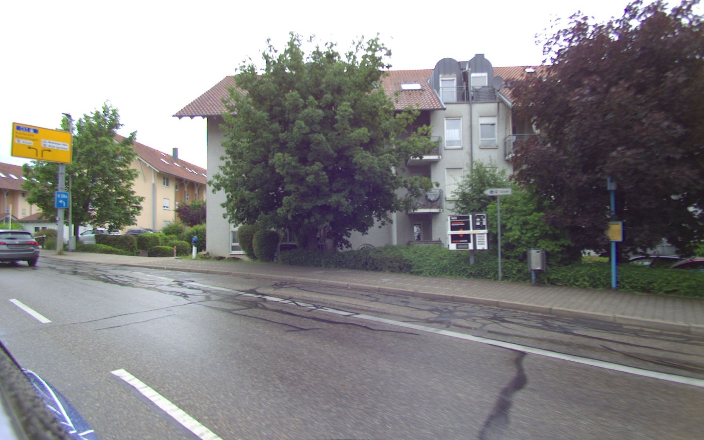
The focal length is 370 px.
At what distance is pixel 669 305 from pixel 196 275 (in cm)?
1309

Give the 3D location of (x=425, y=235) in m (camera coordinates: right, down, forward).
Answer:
(4.59, 0.95, 21.18)

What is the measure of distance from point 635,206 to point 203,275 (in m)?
13.1

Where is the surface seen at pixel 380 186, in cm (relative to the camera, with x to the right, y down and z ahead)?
(121, -112, 1298)

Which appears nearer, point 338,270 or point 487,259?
point 487,259

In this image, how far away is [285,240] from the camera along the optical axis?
66.5 feet

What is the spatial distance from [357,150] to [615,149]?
23.8 ft

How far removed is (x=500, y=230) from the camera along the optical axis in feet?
35.1

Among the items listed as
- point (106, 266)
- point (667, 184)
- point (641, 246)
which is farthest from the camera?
point (106, 266)

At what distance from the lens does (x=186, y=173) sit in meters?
54.0

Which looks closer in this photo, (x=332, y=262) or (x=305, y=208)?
(x=305, y=208)

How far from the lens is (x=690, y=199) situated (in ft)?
29.6

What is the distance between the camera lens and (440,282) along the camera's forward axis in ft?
33.8

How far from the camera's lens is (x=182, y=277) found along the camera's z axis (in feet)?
40.3

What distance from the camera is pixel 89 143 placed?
2435 cm

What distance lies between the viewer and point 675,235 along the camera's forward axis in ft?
28.2

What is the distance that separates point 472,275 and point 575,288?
265 cm

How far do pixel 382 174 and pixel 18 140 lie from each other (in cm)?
2010

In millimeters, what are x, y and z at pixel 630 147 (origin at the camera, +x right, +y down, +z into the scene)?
(5947, -1441, 7662)

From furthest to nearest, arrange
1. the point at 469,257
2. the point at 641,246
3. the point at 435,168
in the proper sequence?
1. the point at 435,168
2. the point at 469,257
3. the point at 641,246

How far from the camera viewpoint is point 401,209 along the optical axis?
14.0 metres

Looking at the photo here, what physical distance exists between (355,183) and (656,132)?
27.3ft

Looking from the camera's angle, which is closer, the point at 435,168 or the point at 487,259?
the point at 487,259
